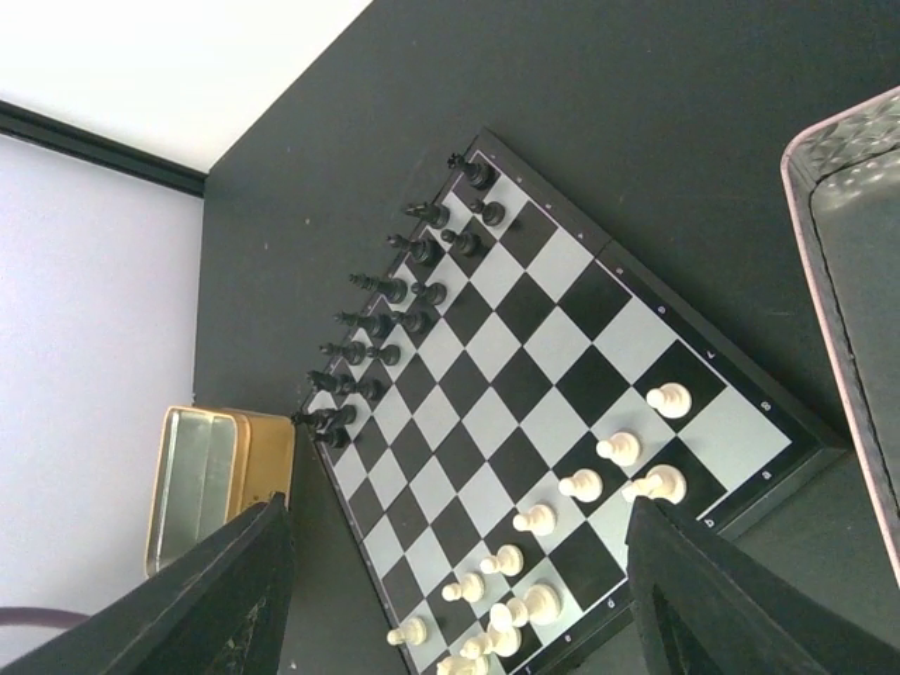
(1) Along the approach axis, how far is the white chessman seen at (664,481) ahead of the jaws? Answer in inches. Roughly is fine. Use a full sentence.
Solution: The gripper's remaining advance to be level with the white chessman seen at (664,481) is 4 in.
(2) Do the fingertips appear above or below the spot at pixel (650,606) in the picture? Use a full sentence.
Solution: In the picture, the fingertips are above the spot at pixel (650,606).
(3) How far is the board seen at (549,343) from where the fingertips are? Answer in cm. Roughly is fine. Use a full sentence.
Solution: Right now, the board seen at (549,343) is 22 cm from the gripper tips.
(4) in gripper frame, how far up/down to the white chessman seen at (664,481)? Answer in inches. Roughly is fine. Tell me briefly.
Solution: Shift 3 in down.
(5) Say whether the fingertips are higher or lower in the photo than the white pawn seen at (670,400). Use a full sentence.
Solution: The fingertips are lower in the photo.
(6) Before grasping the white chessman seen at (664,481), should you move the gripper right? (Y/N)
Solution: Y
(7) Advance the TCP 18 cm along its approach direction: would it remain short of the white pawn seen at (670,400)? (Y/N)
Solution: N
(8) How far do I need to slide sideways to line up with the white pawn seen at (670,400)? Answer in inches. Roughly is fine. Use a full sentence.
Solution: For the fingers to line up with the white pawn seen at (670,400), the hand should shift 4 in to the right.
